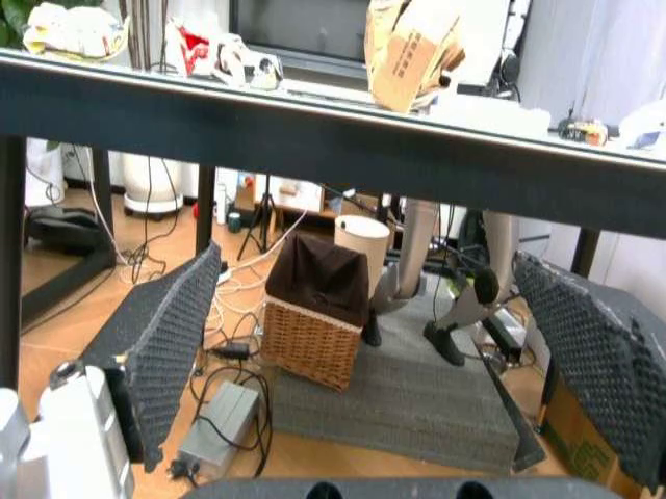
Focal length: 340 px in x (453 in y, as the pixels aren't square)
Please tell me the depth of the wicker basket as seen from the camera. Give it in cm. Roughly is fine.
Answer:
approx. 105 centimeters
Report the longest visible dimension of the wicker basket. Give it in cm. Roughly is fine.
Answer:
approx. 29 centimeters
